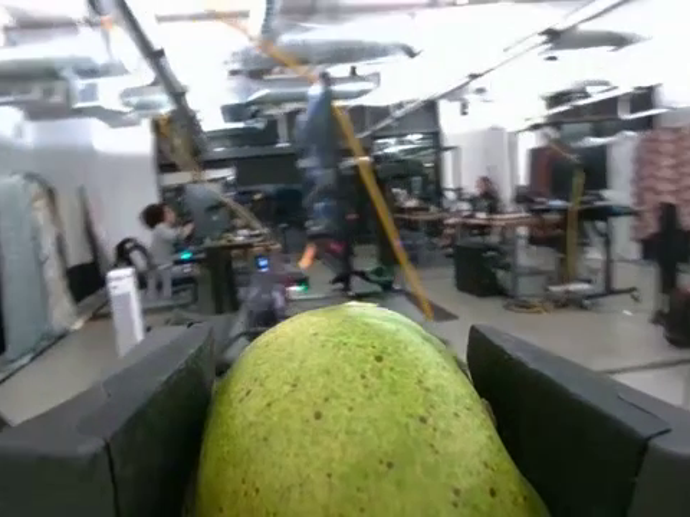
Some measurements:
the camera and the green speckled fruit seen at 351,418 less than 0.03 metres apart? Reply YES or NO. NO
What's the camera's distance to pixel 0,339? 3.5 metres
Distance, pixel 680,88 to the green speckled fruit seen at 351,418? 5.8 metres
Depth estimate for pixel 479,56, please. 4.8 metres
Which is further into the scene, pixel 143,259 or pixel 281,203? pixel 281,203
Is pixel 449,484 nearer the camera than pixel 462,66, or is it the reverse? pixel 449,484
Estimate the camera's range to pixel 680,88. 4.7 metres
